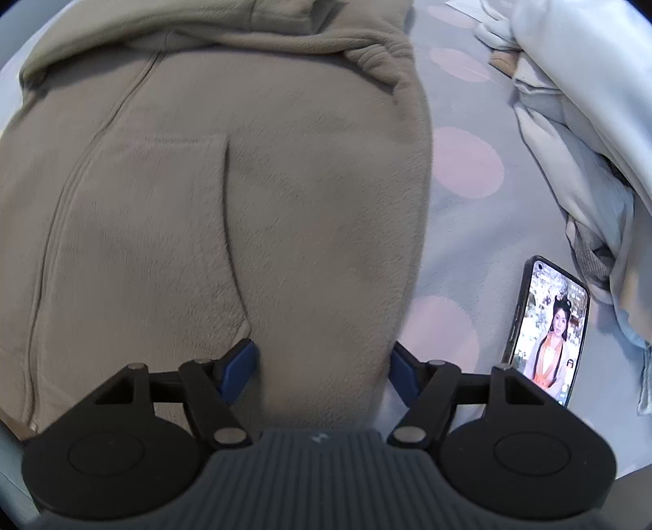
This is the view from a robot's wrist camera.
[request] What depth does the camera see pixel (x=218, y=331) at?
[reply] Around 16.0 cm
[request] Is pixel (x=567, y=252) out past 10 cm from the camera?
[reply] Yes
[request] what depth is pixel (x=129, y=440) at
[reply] Around 4.8 cm
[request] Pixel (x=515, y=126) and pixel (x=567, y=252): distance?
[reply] Around 13.2 cm
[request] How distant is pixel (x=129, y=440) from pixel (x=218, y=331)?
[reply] Around 11.3 cm
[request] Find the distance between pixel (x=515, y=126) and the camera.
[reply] Around 23.0 cm
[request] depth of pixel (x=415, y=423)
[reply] Around 6.2 cm
